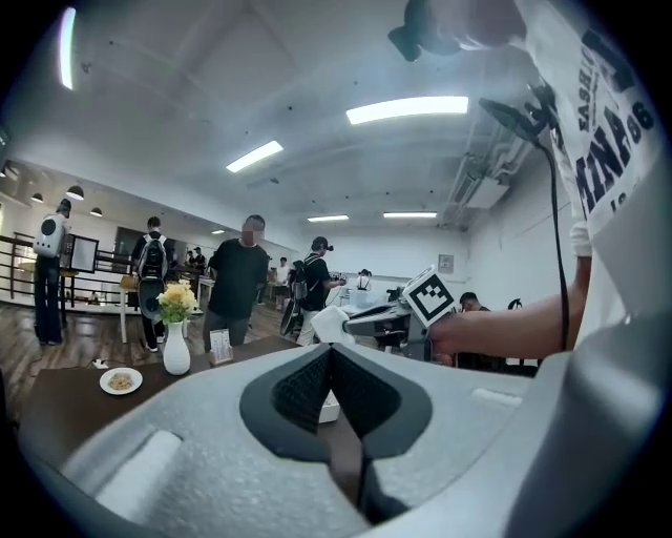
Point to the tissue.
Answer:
(326, 324)

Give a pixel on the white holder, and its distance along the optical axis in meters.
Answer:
[328,406], 0.363 meters

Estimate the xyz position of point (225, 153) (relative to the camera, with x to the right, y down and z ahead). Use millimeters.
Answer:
(-2308, -2394, 2554)

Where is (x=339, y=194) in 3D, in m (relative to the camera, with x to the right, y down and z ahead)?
(0.144, -1.865, 3.914)

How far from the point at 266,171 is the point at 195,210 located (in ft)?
5.82

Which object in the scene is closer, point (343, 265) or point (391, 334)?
point (391, 334)

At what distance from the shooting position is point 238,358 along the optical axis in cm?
62.4

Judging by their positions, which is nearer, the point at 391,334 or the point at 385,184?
the point at 391,334

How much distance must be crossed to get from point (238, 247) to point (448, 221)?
194.05 inches

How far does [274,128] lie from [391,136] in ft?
6.35

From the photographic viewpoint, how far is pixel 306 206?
4.67 meters

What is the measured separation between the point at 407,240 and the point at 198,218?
17.667 ft

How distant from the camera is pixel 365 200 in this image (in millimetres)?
3954

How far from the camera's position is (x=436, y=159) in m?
2.19

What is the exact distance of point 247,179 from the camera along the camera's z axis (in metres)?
3.44

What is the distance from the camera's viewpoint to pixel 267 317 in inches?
150.13

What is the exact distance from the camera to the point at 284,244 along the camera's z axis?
5215mm

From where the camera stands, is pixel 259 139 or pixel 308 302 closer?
pixel 308 302

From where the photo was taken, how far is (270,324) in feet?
11.14
